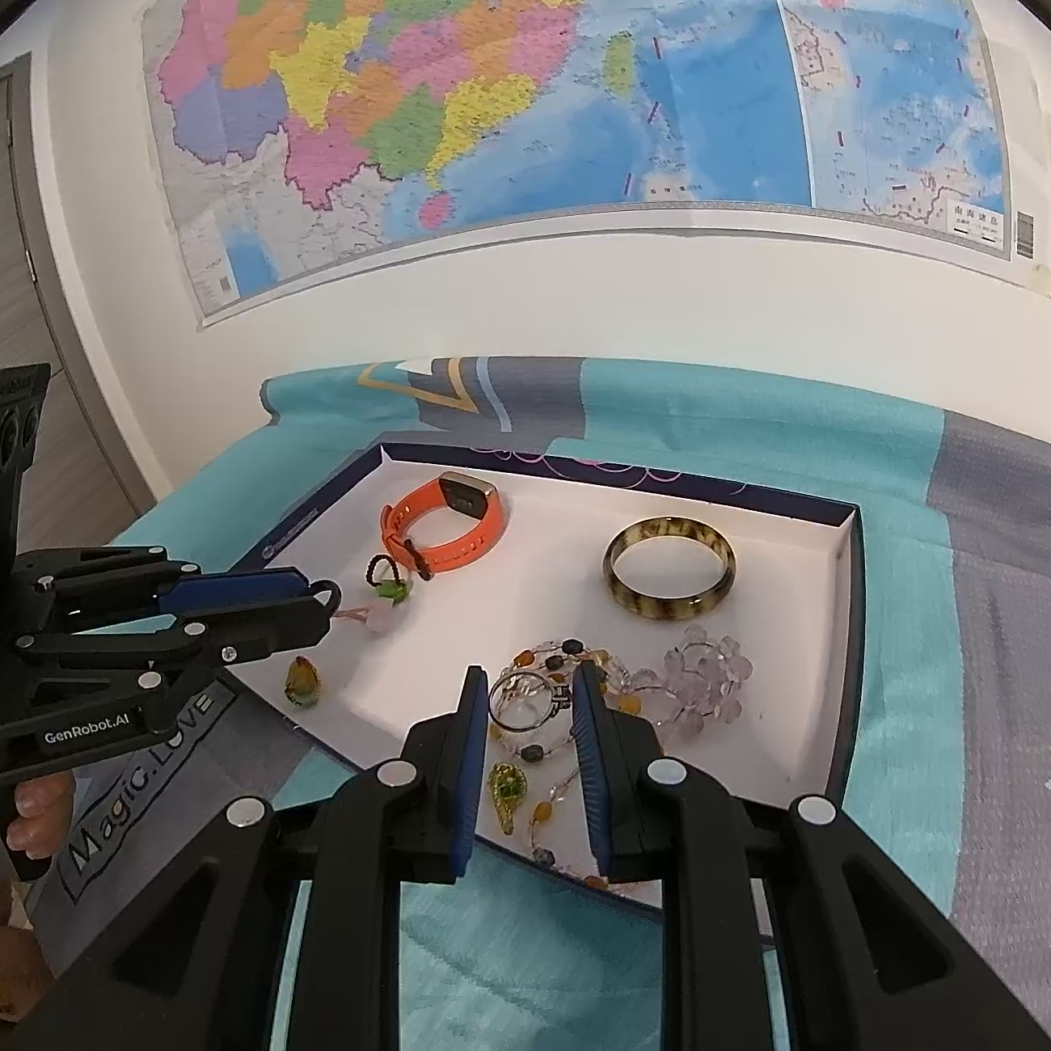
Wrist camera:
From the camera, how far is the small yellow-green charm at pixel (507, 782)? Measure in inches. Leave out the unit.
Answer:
6
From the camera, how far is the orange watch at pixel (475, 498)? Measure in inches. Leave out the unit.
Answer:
11
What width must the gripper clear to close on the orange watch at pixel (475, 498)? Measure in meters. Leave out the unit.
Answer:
0.07
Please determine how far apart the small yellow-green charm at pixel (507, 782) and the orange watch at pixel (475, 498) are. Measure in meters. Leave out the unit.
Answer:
0.16
